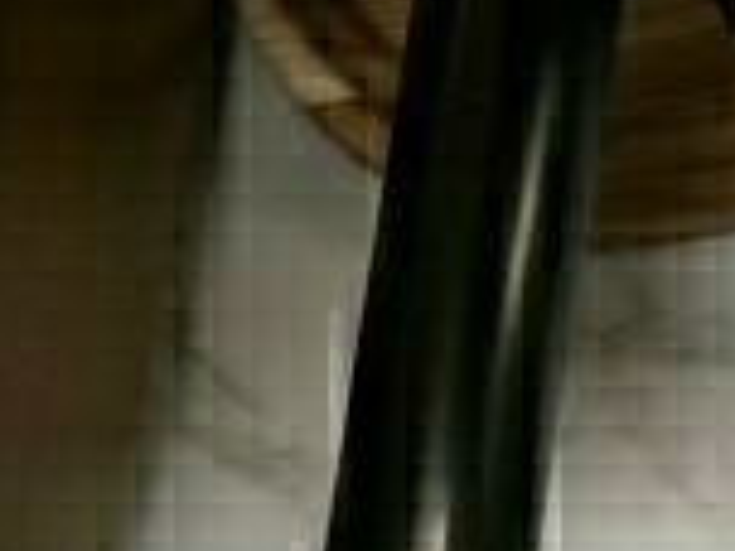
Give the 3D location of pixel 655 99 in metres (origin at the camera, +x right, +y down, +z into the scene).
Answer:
(0.043, -0.026, 0.219)

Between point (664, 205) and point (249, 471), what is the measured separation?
7.7cm

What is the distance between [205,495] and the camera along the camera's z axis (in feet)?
0.781

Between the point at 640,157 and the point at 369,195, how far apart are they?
0.145ft

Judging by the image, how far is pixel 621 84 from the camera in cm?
22.0

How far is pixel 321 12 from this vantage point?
22.6cm

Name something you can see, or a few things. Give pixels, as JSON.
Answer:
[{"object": "bar", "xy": [466, 311]}]

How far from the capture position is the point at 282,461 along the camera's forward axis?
0.776 feet

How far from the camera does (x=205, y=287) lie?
0.792 ft

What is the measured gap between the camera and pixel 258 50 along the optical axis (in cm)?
24.4

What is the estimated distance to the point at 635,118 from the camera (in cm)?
21.9

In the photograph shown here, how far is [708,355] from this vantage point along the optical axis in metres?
0.225

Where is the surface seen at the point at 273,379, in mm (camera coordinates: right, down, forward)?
(-15, 17, 238)
